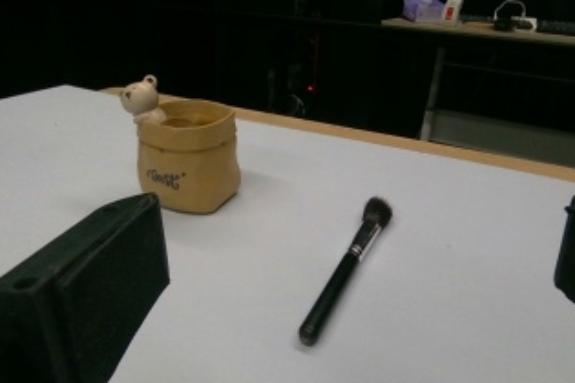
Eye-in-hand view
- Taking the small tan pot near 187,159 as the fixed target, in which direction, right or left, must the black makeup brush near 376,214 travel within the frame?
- Left.
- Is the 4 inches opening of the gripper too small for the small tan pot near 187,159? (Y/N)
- N.
